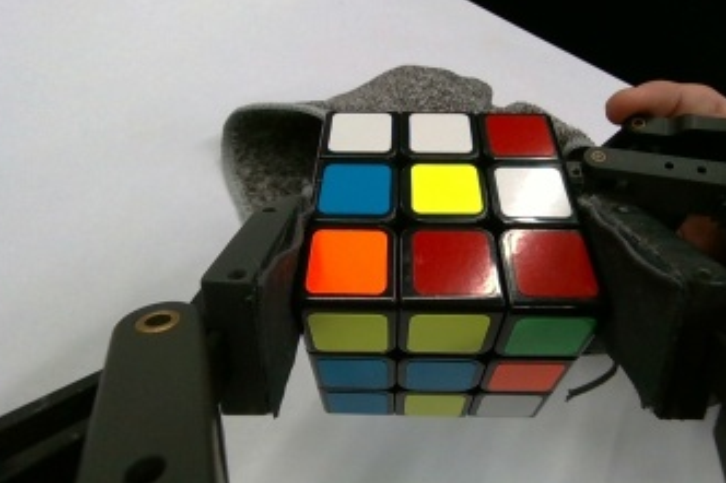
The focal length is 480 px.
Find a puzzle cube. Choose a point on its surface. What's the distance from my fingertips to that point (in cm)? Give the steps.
Where the fingertips would meet: at (438, 231), depth: about 11.2 cm
Puzzle cube: at (447, 256), depth: about 9.0 cm
Forward = object depth - fingertip depth = 9.0 - 11.2 = -2.2 cm
Right of the fingertips: about 0.0 cm
Down from the fingertips: about 0.4 cm
Straight-line distance = sqrt(forward^2 + right^2 + down^2) = sqrt((-2.2)^2 + 0.0^2 + 0.4^2) = 2.2 cm
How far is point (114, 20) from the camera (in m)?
0.30
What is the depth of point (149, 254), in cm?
20.0
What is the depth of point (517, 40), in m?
0.45
